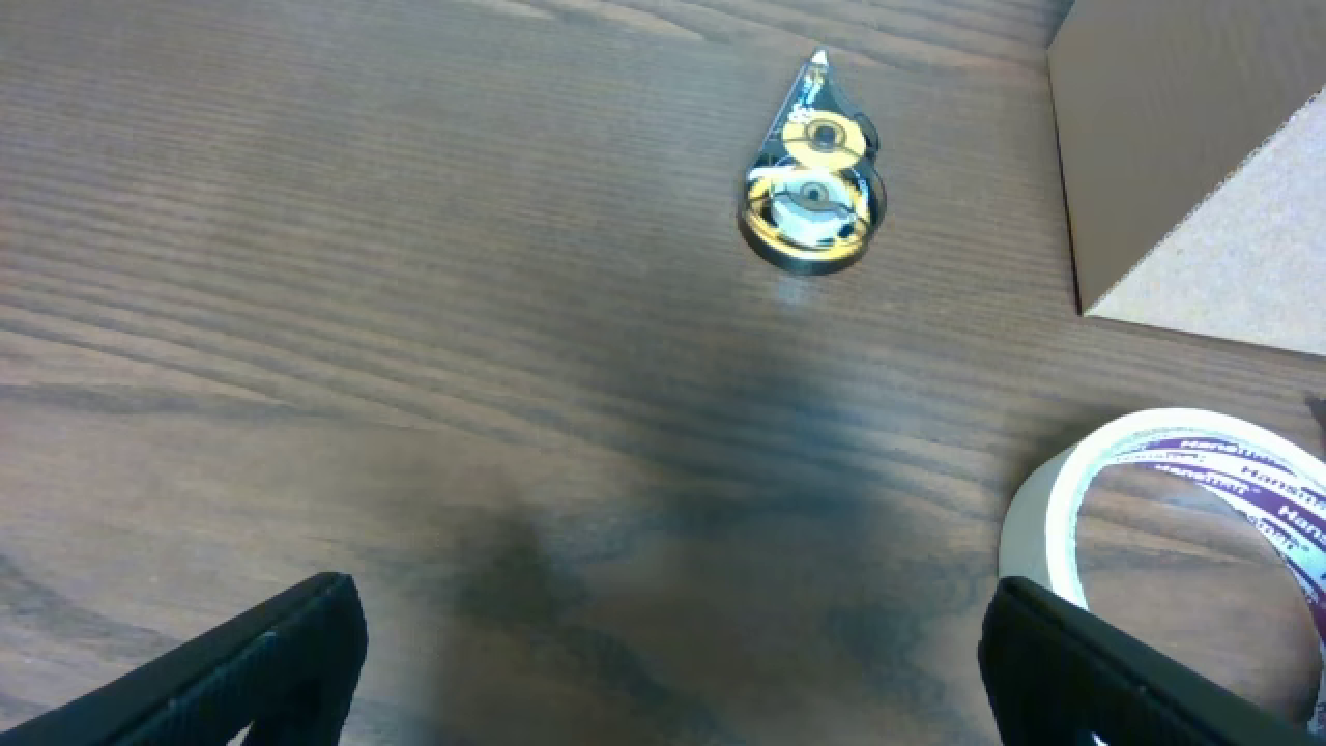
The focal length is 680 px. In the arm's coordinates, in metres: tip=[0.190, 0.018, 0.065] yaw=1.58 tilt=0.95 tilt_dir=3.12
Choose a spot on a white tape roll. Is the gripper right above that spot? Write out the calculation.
White tape roll: at (1235, 458)
Going straight down, the gripper lands at: (650, 662)
Error right in the picture ≈ 0.151 m
Error up in the picture ≈ 0.049 m
Picture right, in the arm's axes = (cos(yaw), sin(yaw)) = (cos(1.58), sin(1.58)) = (-0.009, 1.000)
Picture up, in the arm's axes = (-sin(yaw), cos(yaw)) = (-1.000, -0.009)
Move = error right × picture right + error up × picture up = 0.151 × (-0.009, 1.000) + 0.049 × (-1.000, -0.009) = (-0.050, 0.151) m
New position = tip + move = (0.190, 0.018) + (-0.050, 0.151) = (0.140, 0.169) m
Length of the move = √((-0.050)² + 0.151²) = 0.159 m
Lined up (within 0.02 m)? 0.159 ≥ 0.02, so no
